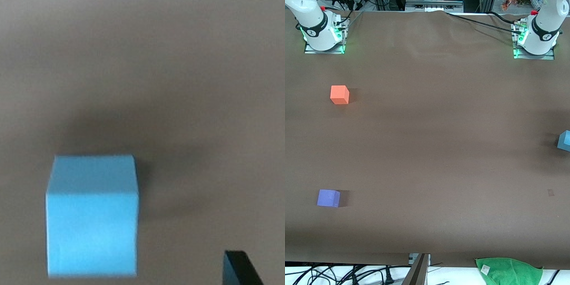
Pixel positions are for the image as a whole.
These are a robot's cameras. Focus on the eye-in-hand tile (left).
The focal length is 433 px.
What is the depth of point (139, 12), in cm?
29.3
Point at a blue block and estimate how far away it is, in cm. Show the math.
Position in the image: (93, 216)
Edges: (45, 217), (138, 215)
Size in the image = √((138 − 45)² + (217 − 215)²) = 93 px
True size ≈ 5.5 cm
Depth = focal length × true size ÷ size in the image = 433 × 5.5 ÷ 93 = 25.6 cm
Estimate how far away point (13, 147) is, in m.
0.320
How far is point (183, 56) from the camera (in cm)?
30.4
